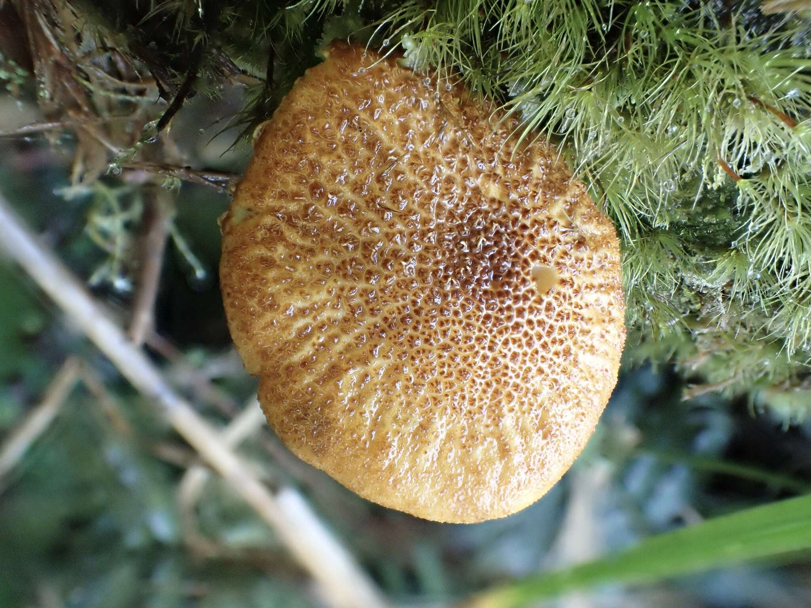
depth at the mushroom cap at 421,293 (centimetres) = 6.2
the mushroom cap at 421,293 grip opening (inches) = 1.7
